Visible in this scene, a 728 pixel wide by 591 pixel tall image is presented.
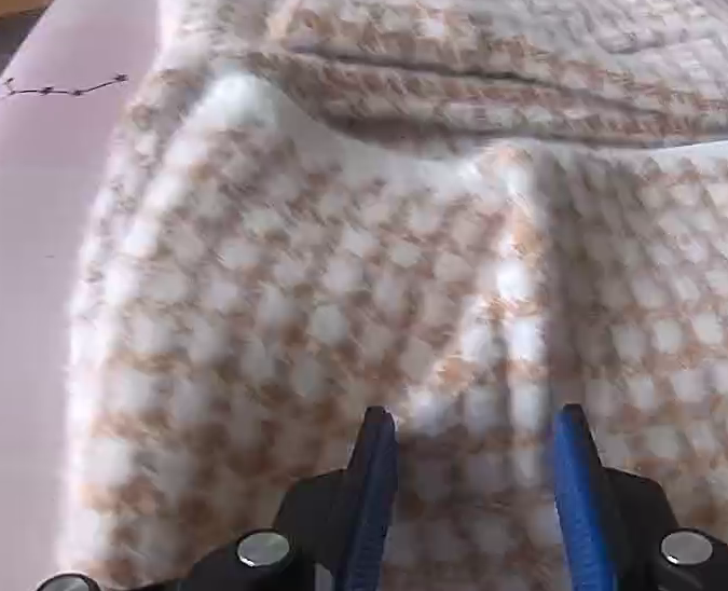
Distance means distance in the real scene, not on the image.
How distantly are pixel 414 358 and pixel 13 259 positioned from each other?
122 millimetres

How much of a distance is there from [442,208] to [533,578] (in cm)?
9.9

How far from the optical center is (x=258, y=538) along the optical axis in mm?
84

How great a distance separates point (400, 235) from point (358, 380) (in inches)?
1.70

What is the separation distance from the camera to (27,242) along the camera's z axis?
18.2 cm

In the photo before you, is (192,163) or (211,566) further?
(192,163)

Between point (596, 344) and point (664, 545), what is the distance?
0.078m

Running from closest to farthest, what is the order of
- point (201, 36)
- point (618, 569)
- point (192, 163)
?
point (618, 569)
point (192, 163)
point (201, 36)

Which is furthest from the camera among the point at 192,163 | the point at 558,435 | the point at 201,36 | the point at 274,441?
the point at 201,36

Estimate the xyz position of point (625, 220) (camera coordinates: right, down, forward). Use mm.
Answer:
(72, -21, 172)

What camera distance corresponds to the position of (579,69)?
0.210 metres

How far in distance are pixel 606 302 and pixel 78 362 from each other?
12.8 centimetres

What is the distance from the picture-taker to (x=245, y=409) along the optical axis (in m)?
0.134

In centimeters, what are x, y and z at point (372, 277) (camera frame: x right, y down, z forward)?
(0.2, -0.4, 16.1)

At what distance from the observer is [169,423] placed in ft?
0.412

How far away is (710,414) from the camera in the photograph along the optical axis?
13.8 cm

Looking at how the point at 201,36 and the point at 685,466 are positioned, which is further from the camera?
the point at 201,36

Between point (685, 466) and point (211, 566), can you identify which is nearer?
point (211, 566)

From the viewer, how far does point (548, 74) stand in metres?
0.212

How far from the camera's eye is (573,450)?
103 millimetres

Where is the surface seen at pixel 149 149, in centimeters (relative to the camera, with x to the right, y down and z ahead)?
(-6.2, -4.1, 18.0)

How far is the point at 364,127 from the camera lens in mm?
210

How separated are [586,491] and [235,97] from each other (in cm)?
13.9
